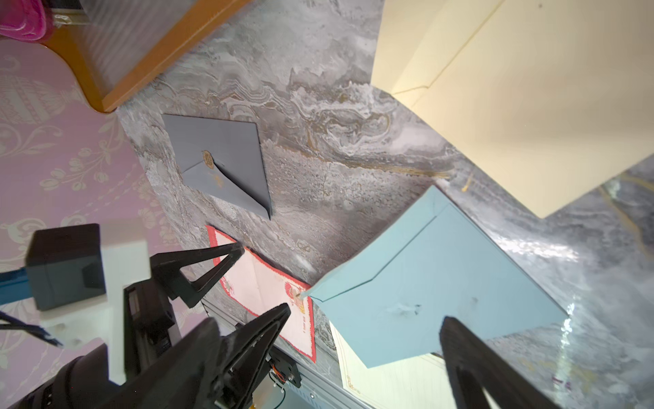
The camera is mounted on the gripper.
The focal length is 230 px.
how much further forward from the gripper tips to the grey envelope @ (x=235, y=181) ~221 millimetres
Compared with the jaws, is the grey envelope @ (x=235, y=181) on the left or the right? Left
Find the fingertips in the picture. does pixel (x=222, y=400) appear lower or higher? Lower
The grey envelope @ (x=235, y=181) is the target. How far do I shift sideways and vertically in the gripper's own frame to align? Left 126 millimetres, then down 27 millimetres
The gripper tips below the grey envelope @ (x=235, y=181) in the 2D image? Yes
